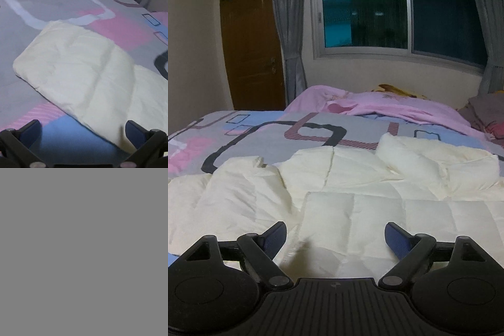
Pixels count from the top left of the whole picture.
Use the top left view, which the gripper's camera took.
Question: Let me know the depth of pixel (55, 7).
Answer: 304 mm

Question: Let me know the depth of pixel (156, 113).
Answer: 207 mm

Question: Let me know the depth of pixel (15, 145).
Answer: 76 mm

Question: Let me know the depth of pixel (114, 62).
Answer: 215 mm

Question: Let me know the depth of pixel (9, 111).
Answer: 155 mm

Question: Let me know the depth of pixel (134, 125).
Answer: 131 mm

